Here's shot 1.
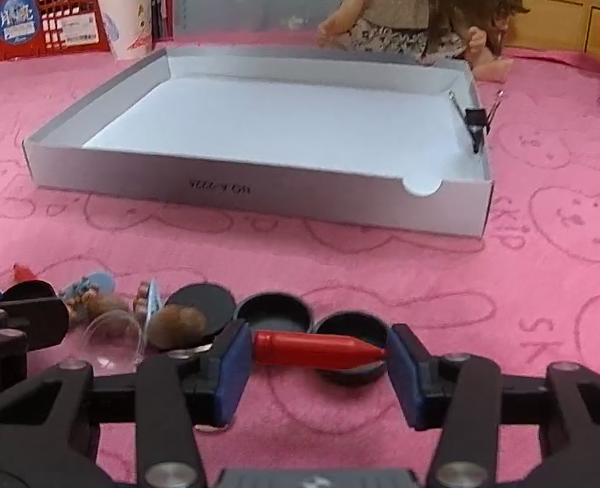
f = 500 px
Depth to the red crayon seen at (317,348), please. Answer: 148 mm.
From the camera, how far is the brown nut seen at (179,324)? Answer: 188 mm.
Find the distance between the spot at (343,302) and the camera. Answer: 227 mm.
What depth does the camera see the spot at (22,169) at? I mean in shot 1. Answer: 344 mm.
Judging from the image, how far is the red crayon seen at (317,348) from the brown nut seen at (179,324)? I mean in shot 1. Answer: 66 mm.
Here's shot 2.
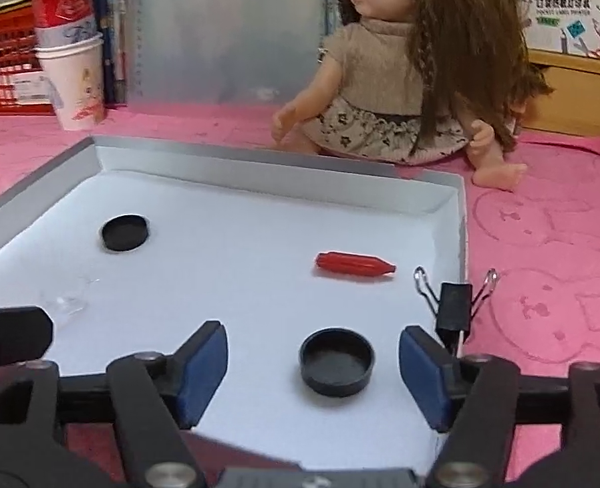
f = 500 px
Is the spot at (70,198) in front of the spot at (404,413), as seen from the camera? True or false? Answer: False.
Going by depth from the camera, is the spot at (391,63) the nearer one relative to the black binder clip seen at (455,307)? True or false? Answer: False.
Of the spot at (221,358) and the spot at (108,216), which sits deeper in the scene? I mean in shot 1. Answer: The spot at (108,216).
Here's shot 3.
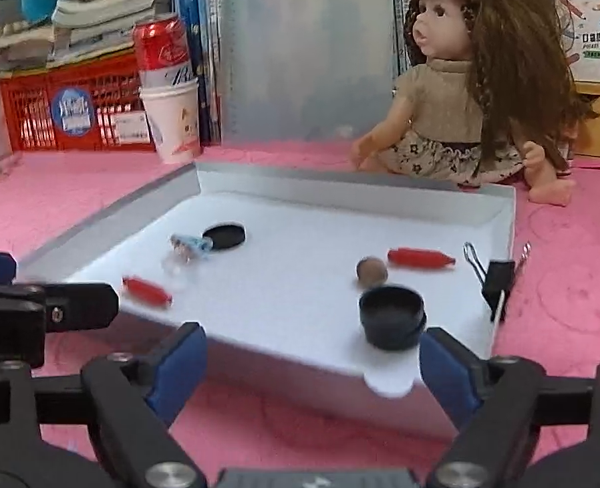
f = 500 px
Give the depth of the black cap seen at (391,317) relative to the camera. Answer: 252 mm.
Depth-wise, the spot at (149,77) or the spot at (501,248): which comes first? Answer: The spot at (501,248).
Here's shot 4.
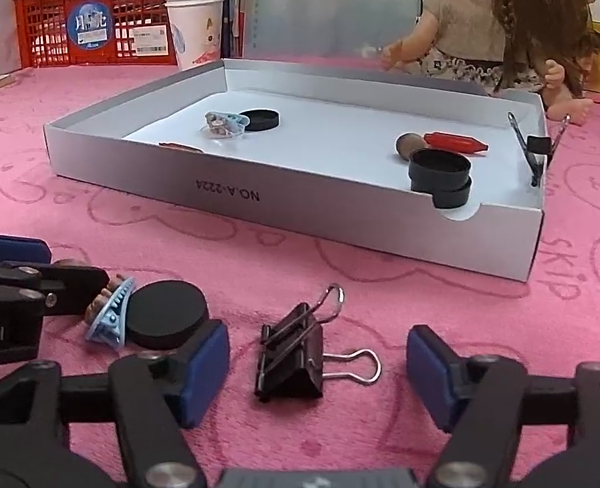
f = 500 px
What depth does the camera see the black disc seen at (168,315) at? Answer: 180 mm.
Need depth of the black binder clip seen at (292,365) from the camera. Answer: 153 mm.
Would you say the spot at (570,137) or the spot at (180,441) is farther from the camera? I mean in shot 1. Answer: The spot at (570,137).
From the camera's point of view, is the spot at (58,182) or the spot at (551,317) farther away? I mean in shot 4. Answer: The spot at (58,182).
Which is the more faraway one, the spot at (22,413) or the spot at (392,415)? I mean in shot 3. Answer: The spot at (392,415).
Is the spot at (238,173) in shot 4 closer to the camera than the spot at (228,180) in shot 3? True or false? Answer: True.
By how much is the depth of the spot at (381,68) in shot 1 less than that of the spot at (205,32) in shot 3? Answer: 159 mm.
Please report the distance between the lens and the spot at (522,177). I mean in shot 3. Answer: 448 mm.
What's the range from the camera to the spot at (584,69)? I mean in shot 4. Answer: 426 mm.
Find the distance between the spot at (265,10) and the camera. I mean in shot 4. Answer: 580 mm.
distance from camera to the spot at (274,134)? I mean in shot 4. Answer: 360 mm.
